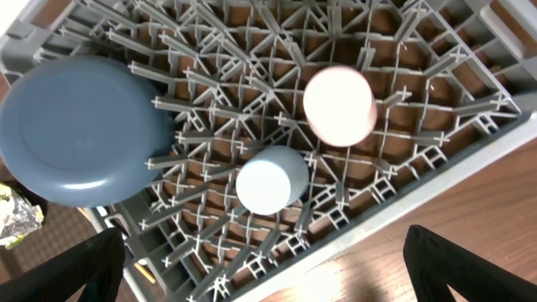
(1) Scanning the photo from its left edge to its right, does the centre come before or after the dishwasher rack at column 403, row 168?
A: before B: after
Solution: A
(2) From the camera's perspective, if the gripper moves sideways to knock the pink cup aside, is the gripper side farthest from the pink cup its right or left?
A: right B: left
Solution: B
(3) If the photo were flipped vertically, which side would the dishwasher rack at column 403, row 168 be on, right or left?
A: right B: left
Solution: A
